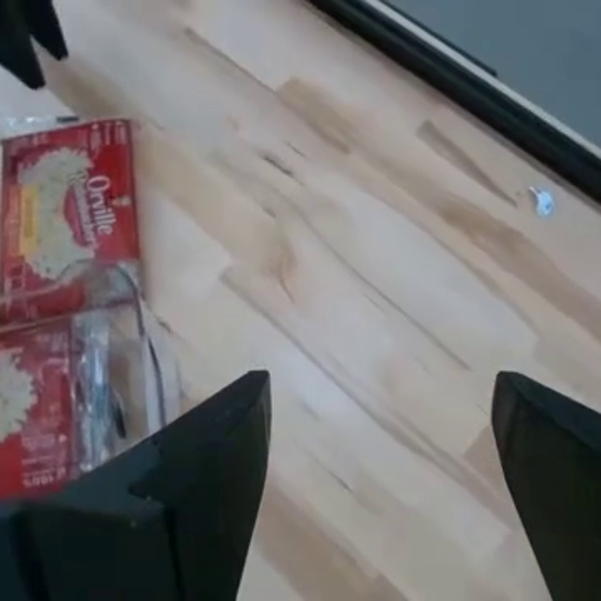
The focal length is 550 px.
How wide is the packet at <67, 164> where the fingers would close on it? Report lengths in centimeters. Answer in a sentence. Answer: The real width of the packet at <67, 164> is roughly 11 cm.
